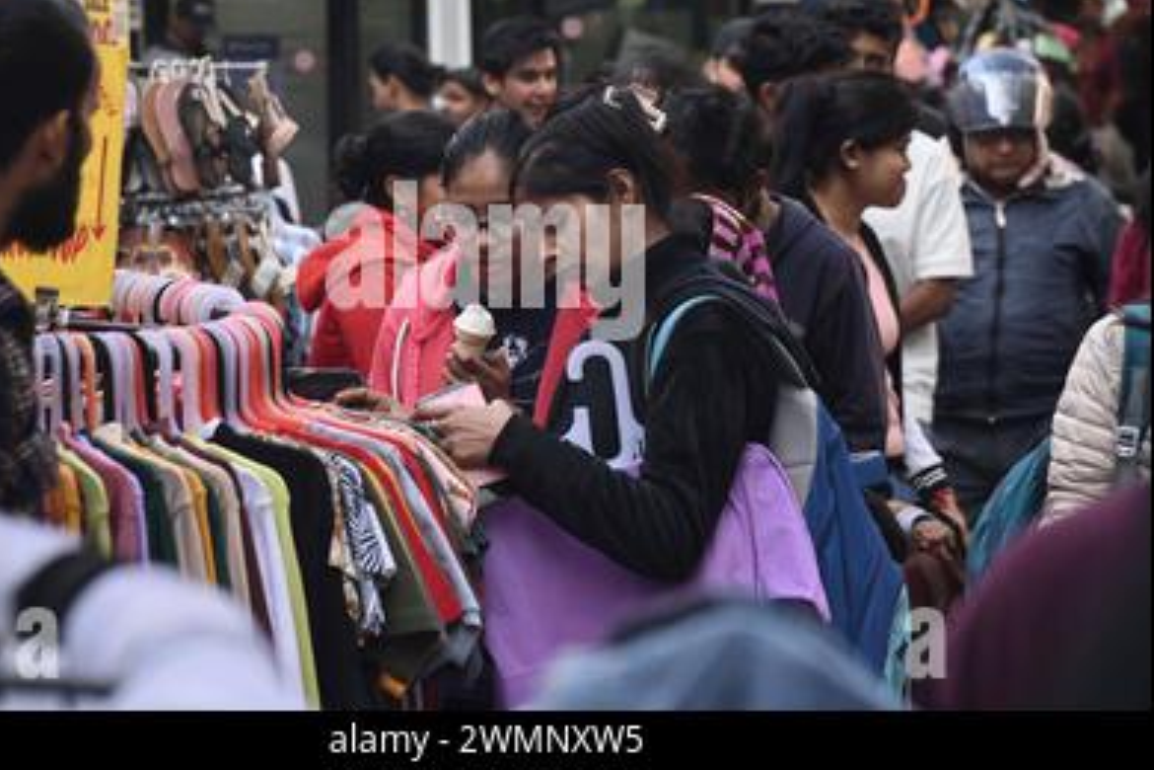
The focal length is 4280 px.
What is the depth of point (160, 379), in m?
7.298
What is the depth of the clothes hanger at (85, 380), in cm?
706.1
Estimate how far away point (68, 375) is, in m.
7.019
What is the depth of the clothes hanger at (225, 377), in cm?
749.5
